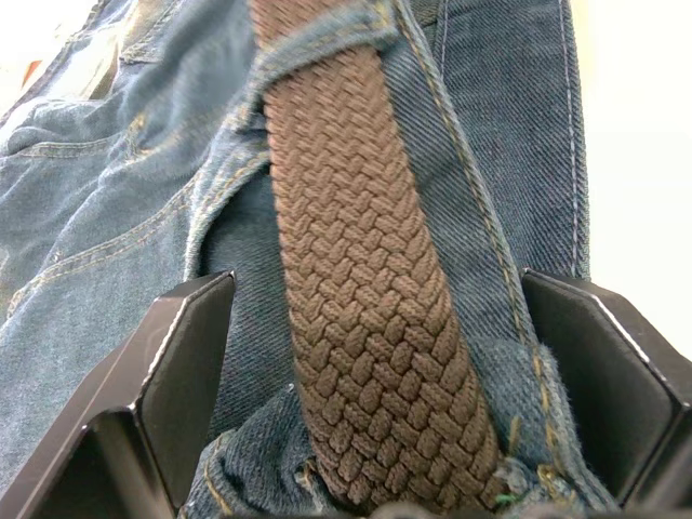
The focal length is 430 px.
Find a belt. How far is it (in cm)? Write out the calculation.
Position in the image: (368, 325)
Endpoints: (290, 318), (442, 271)
Size in pixels = sqrt((442 - 290)^2 + (318 - 271)^2) = 159 px
Actual size: about 3.2 cm
Depth = focal length * actual size / size in pixels = 430 * 3.2 / 159 = 8.7 cm
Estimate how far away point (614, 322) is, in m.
0.071
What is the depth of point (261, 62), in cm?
11.9
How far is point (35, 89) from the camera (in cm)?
41.9
